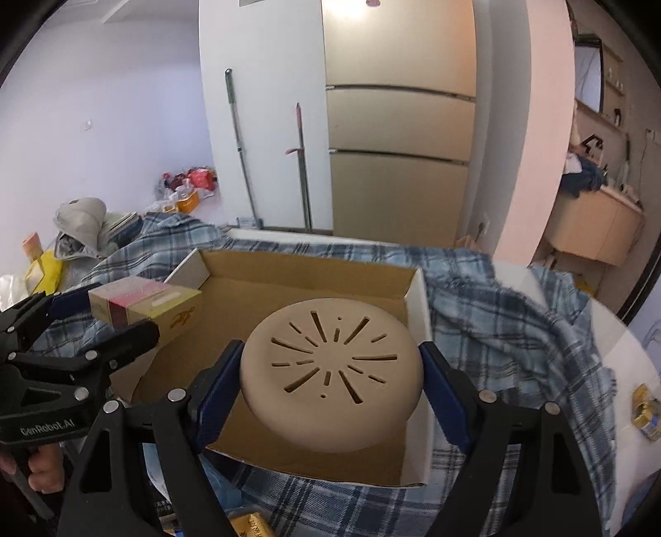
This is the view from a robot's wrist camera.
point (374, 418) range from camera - 7.5 cm
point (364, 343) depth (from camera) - 10.3 cm
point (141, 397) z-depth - 15.9 cm
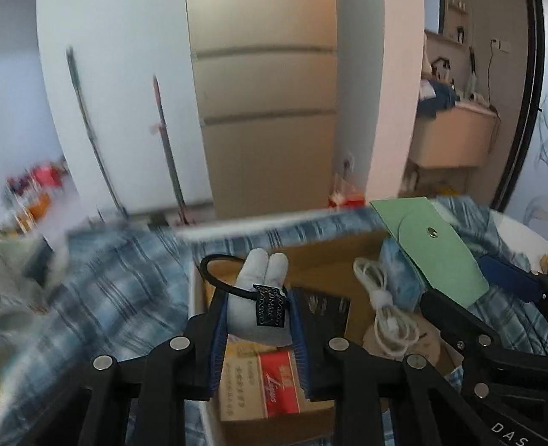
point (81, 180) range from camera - 133.4 cm
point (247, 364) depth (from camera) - 19.0 cm
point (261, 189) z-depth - 109.4 cm
